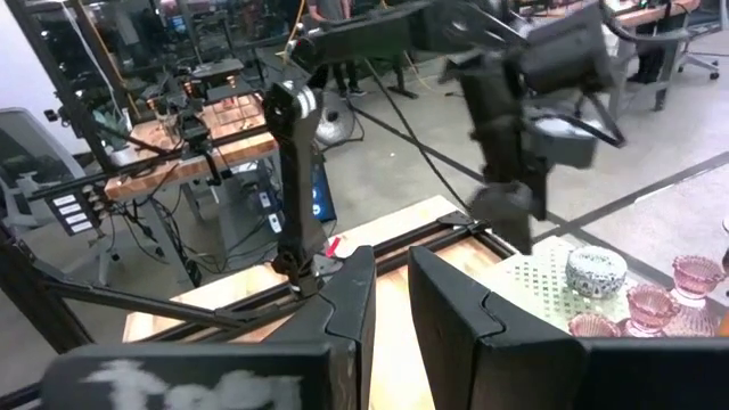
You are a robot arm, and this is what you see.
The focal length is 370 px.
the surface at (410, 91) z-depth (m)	4.87
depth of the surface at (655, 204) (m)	2.07
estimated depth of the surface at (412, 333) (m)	0.61
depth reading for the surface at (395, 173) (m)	2.97
